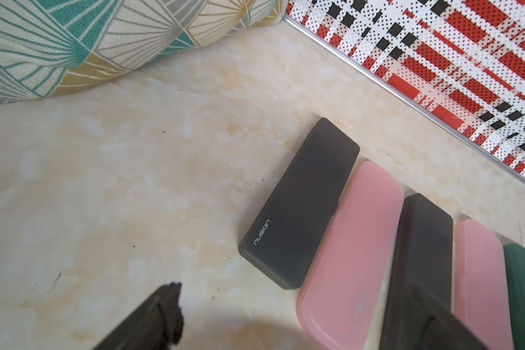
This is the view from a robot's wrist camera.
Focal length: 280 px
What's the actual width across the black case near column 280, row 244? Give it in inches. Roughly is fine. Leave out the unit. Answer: 3
